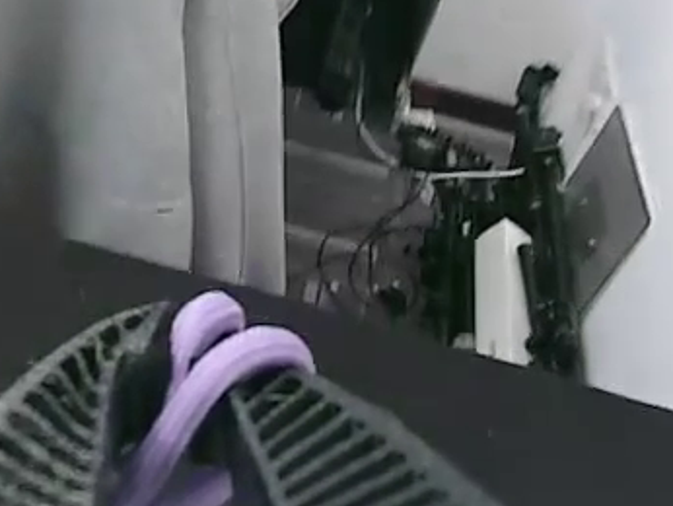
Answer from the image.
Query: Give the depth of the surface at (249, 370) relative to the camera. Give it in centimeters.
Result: Roughly 11.8 cm.
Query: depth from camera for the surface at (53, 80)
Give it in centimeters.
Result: It's roughly 54.1 cm from the lens.
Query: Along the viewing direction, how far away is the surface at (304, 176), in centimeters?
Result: About 172.5 cm.
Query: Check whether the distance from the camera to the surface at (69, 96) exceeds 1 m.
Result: no
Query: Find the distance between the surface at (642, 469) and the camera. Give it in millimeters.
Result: 479 mm, roughly.
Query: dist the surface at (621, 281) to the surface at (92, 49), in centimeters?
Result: About 86.3 cm apart.
